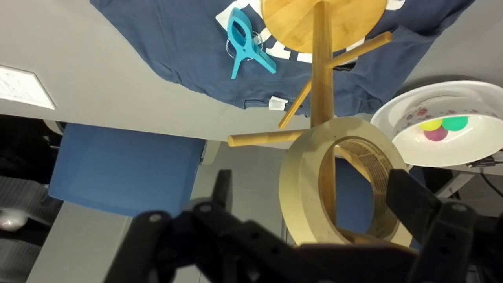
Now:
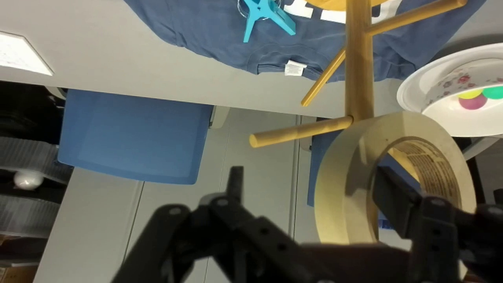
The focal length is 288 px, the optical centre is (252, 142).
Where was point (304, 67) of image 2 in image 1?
[285, 102]
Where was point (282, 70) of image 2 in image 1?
[266, 105]
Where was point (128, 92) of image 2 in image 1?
[124, 127]
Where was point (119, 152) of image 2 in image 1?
[110, 187]
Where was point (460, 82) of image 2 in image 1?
[420, 114]
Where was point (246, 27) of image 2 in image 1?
[234, 66]
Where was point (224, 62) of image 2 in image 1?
[214, 98]
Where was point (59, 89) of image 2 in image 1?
[58, 124]
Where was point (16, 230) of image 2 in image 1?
out of view
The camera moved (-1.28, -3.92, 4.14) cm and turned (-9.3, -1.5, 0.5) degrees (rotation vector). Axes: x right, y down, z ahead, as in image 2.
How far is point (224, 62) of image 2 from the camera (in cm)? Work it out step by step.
In image 1: (214, 98)
Lens distortion: small
With the camera's turn undone = (214, 98) rotated by (9.3, 1.5, -0.5) degrees = (220, 49)
Parallax in y = 49 - 62 = -13 px
Pixels from centre = 49 - 142 = -93 px
Depth = (focal length * move down - pixels from centre * move ahead) / parallax = (288 * (-3.92) - (-93) * 4.14) / (-13) = (-1128.96 - (-385.02)) / (-13) = -743.94 / (-13) = 57.2 cm
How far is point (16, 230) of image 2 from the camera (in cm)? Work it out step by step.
In image 1: out of view, so can't triangulate
Depth ~ 166.1 cm
